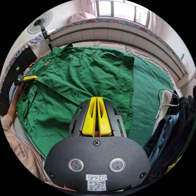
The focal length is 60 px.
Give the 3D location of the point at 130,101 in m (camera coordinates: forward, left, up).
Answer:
(0.214, -0.130, -0.006)

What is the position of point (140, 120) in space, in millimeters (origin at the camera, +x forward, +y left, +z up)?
(187, -170, -84)

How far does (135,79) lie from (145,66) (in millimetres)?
201

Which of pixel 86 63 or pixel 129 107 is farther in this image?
pixel 86 63

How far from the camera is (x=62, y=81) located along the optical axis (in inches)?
9.78

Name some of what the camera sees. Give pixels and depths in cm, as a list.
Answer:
- green shirt (81, 81): 24.0 cm

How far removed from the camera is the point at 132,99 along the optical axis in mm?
216

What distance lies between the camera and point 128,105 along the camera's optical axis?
207mm

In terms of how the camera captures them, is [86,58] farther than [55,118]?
Yes

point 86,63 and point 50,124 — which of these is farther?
point 86,63

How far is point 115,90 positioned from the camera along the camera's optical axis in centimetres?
22.3

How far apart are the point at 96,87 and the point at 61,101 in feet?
0.536

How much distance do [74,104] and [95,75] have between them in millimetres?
160

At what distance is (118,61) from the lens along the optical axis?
285 mm

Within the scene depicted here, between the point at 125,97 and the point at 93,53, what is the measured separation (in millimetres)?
340

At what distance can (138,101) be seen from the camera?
0.699 feet

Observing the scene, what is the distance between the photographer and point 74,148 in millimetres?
39

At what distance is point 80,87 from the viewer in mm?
229
